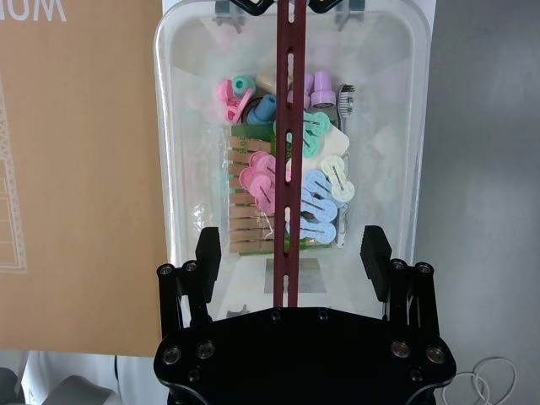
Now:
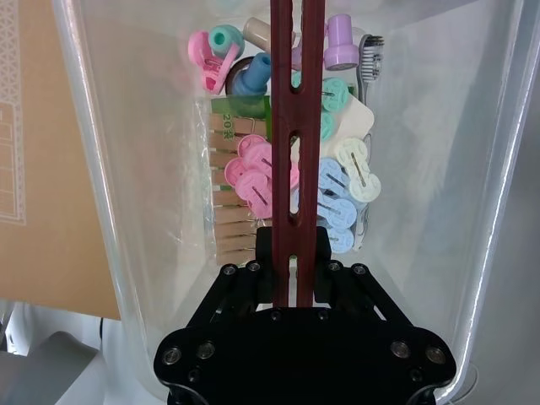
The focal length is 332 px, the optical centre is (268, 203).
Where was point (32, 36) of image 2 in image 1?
[15, 95]
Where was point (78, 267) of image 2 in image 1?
[82, 306]
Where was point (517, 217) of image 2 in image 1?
[521, 200]
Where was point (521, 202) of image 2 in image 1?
[522, 184]
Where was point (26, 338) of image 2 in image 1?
[43, 388]
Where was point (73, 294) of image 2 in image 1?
[80, 334]
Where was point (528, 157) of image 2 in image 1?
[519, 139]
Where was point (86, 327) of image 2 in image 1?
[101, 369]
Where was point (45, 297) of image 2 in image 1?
[53, 341]
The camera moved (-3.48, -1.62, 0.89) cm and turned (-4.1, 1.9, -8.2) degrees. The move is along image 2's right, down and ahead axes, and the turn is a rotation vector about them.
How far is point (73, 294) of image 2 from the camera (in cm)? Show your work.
Same point in image 1: (80, 334)
Lens distortion: small
With the camera's turn undone = (80, 334) rotated by (4.1, -1.9, 8.2) degrees = (54, 281)
Disparity in x = 54 - 73 = -19 px
Pixels from centre = 54 - 268 = -214 px
Depth = (focal length * move right - pixels from centre * move ahead) / disparity = (332 * (-3.48) - (-214) * 0.89) / (-19) = (-1155.36 - (-190.46)) / (-19) = -964.9 / (-19) = 50.8 cm
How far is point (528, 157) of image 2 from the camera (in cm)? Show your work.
Same point in image 1: (519, 139)
Lens distortion: small
With the camera's turn undone = (519, 139) rotated by (4.1, -1.9, 8.2) degrees = (513, 151)
Disparity in x = 513 - 528 = -15 px
Pixels from centre = 513 - 268 = 245 px
Depth = (focal length * move right - pixels from centre * move ahead) / disparity = (332 * (-3.48) - 245 * 0.89) / (-15) = (-1155.36 - 218.05) / (-15) = -1373.41 / (-15) = 91.6 cm
